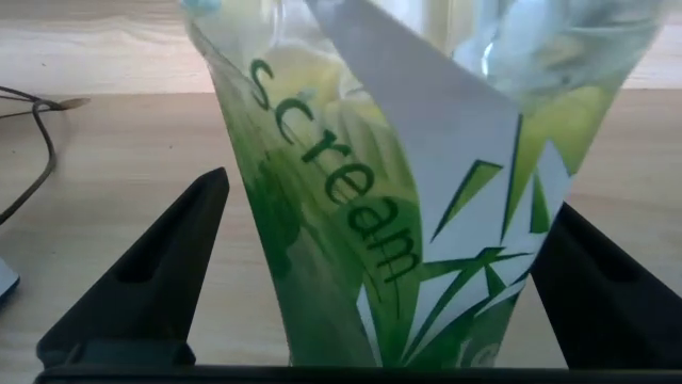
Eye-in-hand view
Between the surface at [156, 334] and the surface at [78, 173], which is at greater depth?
surface at [78, 173]

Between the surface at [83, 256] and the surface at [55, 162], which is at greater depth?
surface at [55, 162]

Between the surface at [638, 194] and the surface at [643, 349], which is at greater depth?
surface at [638, 194]

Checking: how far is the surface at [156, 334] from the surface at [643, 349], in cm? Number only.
9.4

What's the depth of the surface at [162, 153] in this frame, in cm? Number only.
34.8

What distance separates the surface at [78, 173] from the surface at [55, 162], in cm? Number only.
4.3

